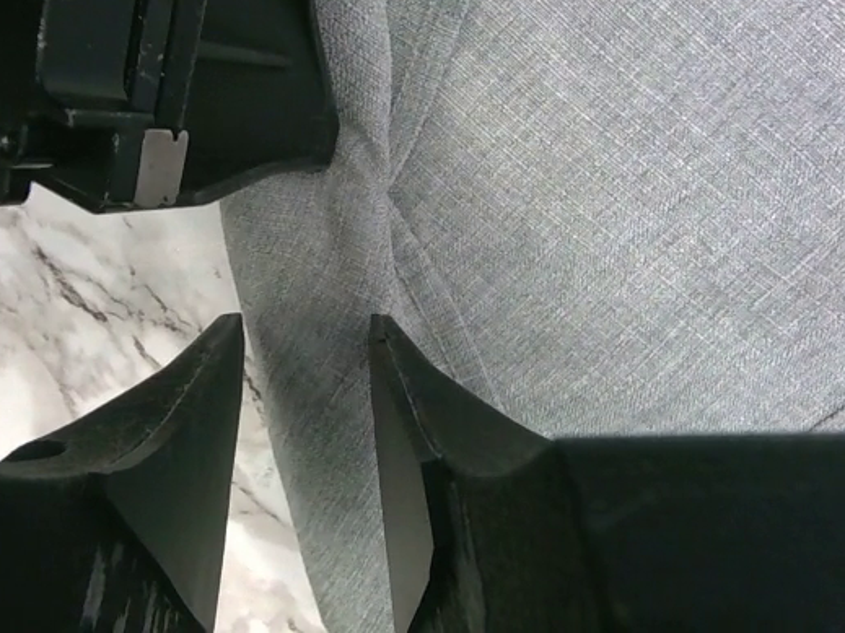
[request] is the cloth at [585, 184] on the gripper's right side
[reply] yep
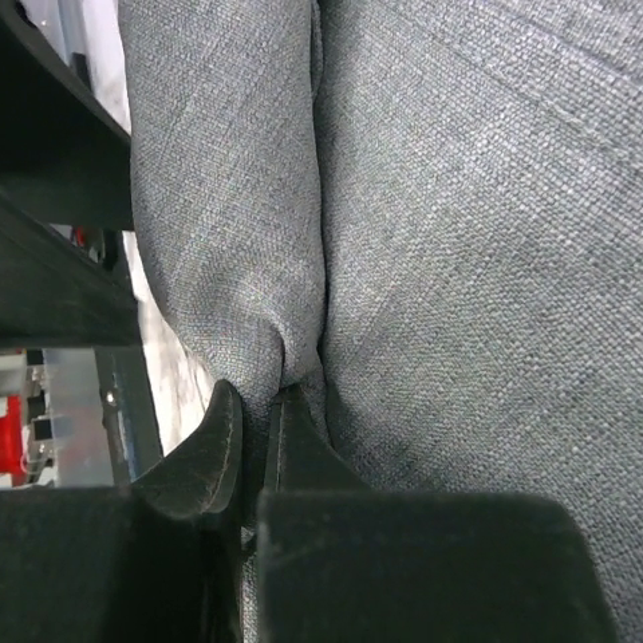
[request] is the cloth at [458, 241] on the gripper's right side
[reply] yep
